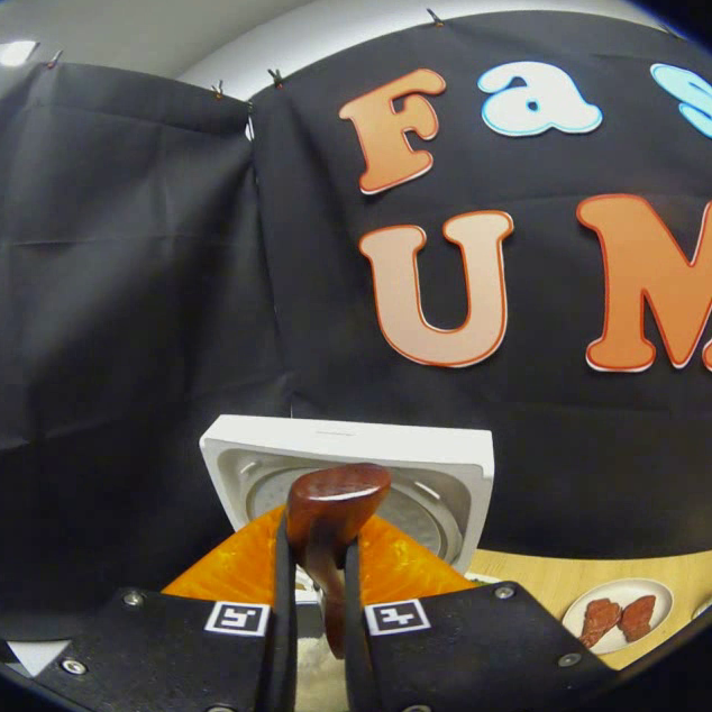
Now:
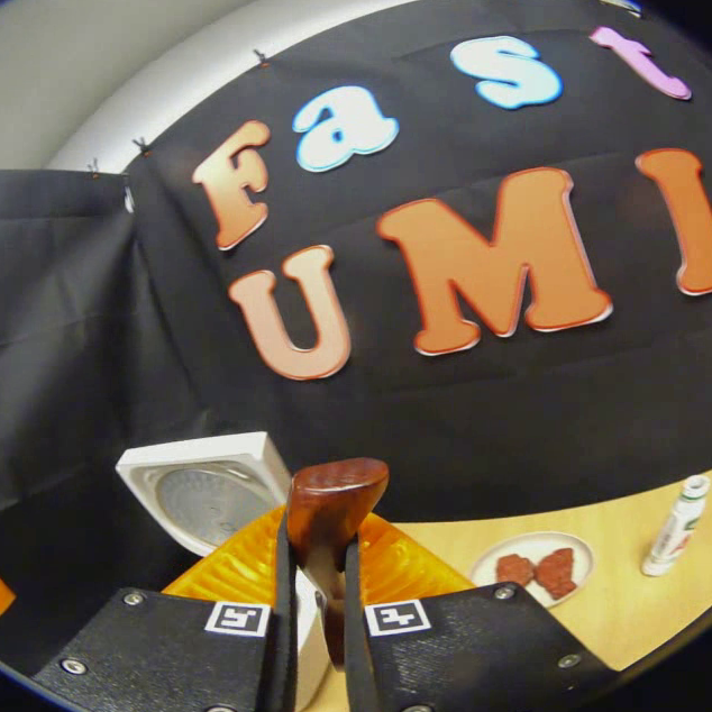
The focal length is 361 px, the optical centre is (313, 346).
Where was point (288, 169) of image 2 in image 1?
[467, 124]
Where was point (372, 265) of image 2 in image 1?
[555, 250]
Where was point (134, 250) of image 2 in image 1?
[247, 178]
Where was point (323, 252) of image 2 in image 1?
[503, 219]
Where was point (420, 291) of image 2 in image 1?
[609, 293]
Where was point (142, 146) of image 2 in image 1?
[276, 78]
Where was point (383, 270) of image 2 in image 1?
[569, 258]
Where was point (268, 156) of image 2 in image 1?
[443, 108]
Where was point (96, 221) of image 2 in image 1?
[210, 140]
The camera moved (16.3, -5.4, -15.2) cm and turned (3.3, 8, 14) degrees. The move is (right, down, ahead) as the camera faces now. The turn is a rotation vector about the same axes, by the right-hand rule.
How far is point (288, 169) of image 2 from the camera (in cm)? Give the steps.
Match in image 1: (467, 124)
Lens distortion: too large to triangulate
Depth ≈ 73.4 cm
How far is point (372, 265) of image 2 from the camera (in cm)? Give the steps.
Match in image 1: (555, 250)
Lens distortion: too large to triangulate
Depth ≈ 69.2 cm
